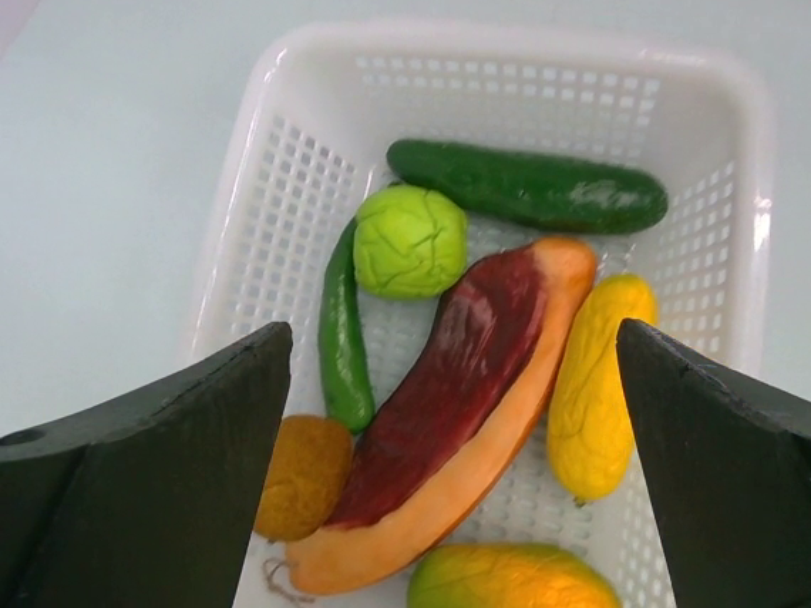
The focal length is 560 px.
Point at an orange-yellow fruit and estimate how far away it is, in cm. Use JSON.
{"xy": [512, 580], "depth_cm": 26.1}
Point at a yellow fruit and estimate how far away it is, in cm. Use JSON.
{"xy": [598, 380], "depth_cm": 27.8}
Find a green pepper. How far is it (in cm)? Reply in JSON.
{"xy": [342, 331], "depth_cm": 33.0}
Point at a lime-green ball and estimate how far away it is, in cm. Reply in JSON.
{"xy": [410, 241], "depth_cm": 29.8}
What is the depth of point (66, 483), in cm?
6.5
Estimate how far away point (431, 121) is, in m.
0.34
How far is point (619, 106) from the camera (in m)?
0.29
